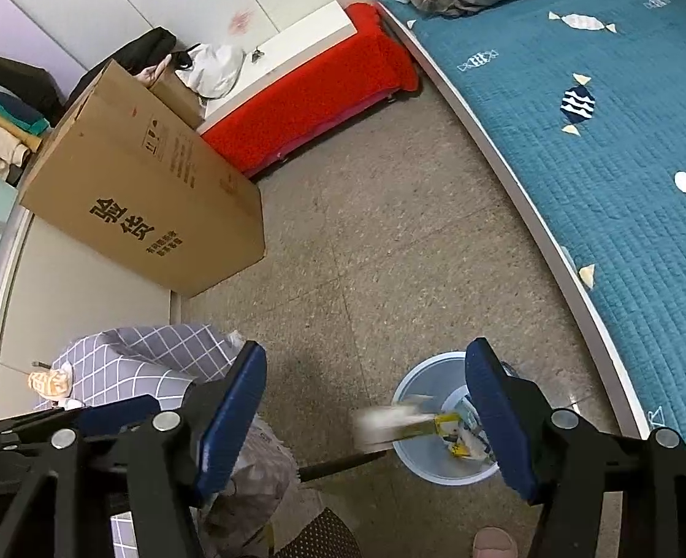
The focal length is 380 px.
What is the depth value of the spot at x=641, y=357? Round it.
36 cm.
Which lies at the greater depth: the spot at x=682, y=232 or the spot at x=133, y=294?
The spot at x=133, y=294.
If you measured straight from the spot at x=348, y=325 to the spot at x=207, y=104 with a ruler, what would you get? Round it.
98 cm.
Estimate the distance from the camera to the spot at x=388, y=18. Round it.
104 cm.
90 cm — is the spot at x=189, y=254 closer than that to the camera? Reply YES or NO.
NO.
